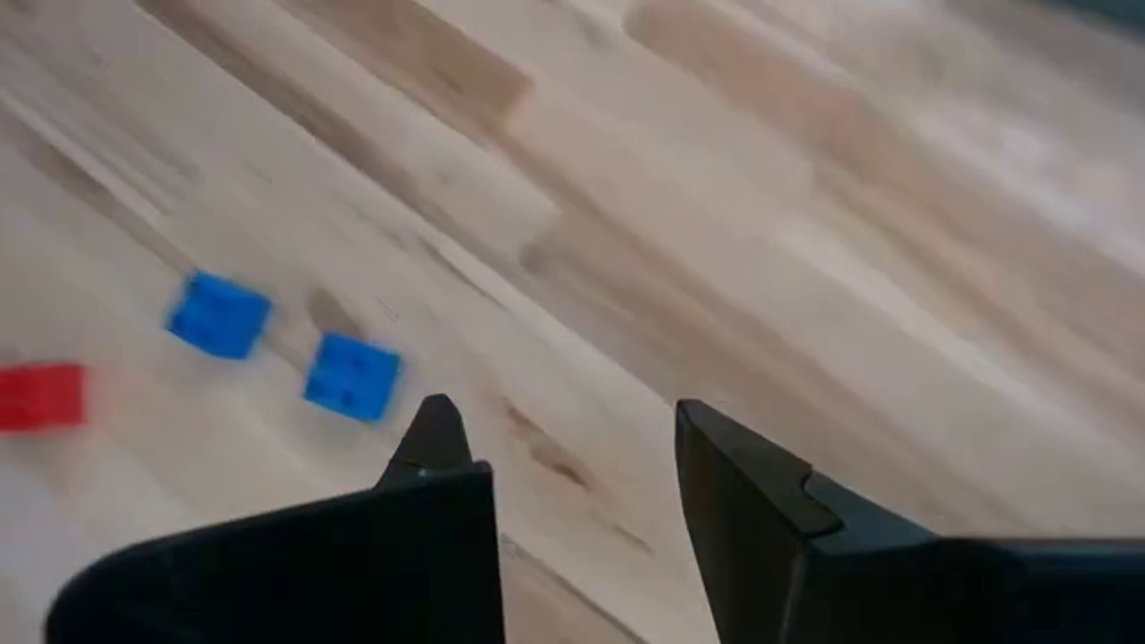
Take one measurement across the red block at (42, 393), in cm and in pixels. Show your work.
Real size: about 3.1 cm
Opposite edges: (41, 364), (44, 430)
Size in the image = sqrt((44 - 41)^2 + (430 - 364)^2) = 66 px
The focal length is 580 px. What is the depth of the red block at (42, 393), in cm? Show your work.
Distance = focal length * real size / size in the image = 580 * 3.1 / 66 = 27.2 cm
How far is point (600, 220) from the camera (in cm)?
27.5
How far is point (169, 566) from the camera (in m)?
0.040
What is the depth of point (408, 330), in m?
0.278
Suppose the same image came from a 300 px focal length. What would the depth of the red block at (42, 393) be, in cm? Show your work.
Distance = focal length * real size / size in the image = 300 * 3.1 / 66 = 14.1 cm
